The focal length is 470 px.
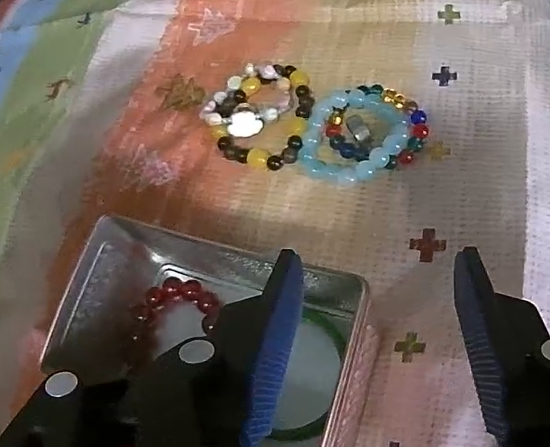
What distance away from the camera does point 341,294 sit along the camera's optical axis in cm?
20.2

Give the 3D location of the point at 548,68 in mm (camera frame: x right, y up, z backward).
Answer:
(176, 99, -255)

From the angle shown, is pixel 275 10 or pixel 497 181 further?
pixel 275 10

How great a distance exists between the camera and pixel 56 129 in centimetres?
35.8

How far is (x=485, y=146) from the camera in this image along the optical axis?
9.93 inches

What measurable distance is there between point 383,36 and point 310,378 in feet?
0.763

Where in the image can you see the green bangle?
(313, 426)

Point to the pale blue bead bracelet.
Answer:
(365, 142)

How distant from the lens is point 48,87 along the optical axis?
0.389m

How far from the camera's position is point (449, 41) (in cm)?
28.8

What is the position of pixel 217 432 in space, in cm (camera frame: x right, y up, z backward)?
(-1.1, -3.5, -7.2)

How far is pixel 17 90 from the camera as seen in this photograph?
1.332 feet

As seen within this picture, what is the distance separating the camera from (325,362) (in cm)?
23.2

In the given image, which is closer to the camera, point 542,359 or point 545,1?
point 542,359

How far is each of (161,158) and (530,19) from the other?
10.96 inches

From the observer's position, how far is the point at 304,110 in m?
0.299

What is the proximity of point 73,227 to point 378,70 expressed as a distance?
0.236m

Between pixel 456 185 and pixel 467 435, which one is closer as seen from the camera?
pixel 467 435

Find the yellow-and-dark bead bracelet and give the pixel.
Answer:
[259, 127]

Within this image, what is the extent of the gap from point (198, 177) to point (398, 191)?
0.422ft

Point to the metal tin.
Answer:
[349, 365]
